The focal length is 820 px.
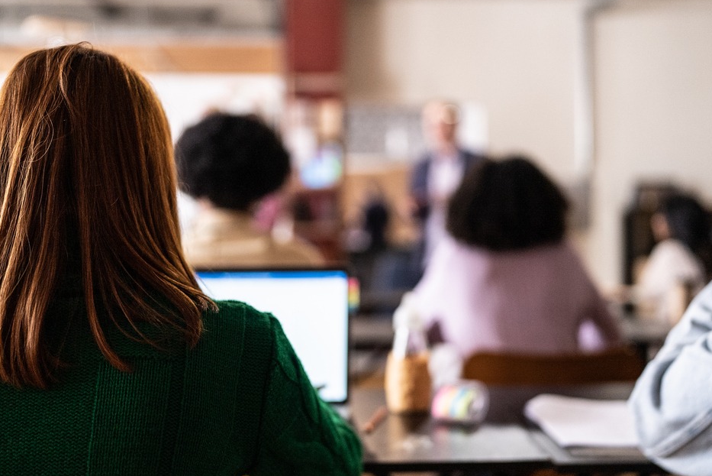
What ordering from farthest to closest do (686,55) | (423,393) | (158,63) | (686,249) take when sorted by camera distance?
(158,63) > (686,55) > (686,249) > (423,393)

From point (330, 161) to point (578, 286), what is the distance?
4209mm

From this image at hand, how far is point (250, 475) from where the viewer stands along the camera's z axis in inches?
42.5

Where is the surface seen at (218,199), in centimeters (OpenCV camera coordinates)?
(-39, -11, 235)

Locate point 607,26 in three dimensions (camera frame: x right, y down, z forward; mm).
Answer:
(2055, -1731, 6679)

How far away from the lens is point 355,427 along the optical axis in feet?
5.46

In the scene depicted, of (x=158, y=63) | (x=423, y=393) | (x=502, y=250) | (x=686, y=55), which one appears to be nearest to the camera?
(x=423, y=393)

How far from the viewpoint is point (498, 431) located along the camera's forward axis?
1.64 m

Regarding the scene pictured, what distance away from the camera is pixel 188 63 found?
848 cm

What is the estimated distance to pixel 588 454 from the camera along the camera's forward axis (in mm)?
1457

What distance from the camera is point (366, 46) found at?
670 centimetres

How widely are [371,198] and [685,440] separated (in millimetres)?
6266

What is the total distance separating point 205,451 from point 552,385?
4.13 ft

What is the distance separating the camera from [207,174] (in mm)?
2327

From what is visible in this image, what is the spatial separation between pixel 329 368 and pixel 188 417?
78cm

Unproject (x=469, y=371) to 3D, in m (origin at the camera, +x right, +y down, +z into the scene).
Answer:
(0.28, 0.33, 2.03)

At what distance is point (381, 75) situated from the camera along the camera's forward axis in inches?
265

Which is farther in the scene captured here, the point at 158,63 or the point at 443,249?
the point at 158,63

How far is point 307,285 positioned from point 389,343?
1445mm

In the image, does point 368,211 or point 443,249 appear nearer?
point 443,249

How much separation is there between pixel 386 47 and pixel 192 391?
6.03m

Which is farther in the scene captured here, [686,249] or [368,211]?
[368,211]

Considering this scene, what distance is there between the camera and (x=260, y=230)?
235 centimetres
